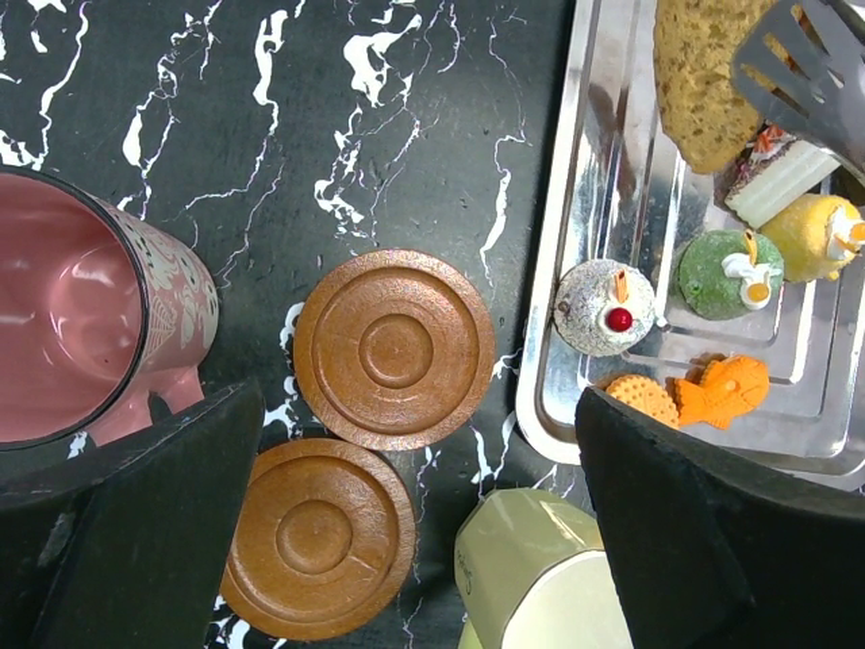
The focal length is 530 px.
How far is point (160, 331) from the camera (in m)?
0.176
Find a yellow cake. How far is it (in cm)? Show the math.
Location: (822, 233)
Endpoints: (791, 205), (840, 268)
Size in pixels = sqrt((840 - 791)^2 + (268 - 205)^2) = 80 px
Actual size ≈ 4.6 cm
Distance from the camera = focal length * actual size / size in pixels = 530 * 4.6 / 80 = 30.5 cm
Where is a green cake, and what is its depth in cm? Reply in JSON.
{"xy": [727, 273], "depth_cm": 29.4}
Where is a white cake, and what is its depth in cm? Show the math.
Location: (606, 306)
Endpoints: (554, 308), (654, 308)
Size in pixels = 654 - 554 = 100 px
Actual size ≈ 5.4 cm
Distance from the camera = focal length * actual size / size in pixels = 530 * 5.4 / 100 = 28.6 cm
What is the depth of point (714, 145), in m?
0.270
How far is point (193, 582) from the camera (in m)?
0.106
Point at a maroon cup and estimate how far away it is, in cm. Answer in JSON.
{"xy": [75, 325], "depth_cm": 25.9}
